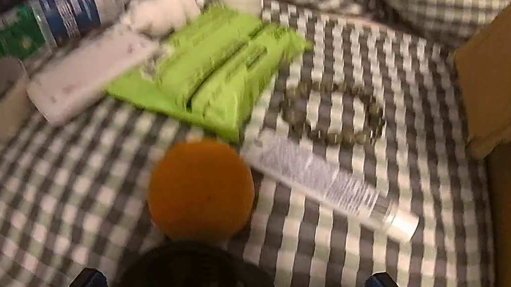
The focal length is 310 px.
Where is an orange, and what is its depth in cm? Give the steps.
Pixel: (202, 184)
Edge pixels: (149, 185), (254, 195)
Span in the image = √((254 - 149)² + (195 - 185)²) = 105 px
Real span ≈ 5.4 cm
Distance = focal length · real span / span in the image = 310 · 5.4 / 105 = 15.9 cm
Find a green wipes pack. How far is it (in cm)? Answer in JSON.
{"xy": [219, 63], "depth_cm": 19.7}
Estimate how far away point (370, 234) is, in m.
0.174
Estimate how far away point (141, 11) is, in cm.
23.9
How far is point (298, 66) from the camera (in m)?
0.247
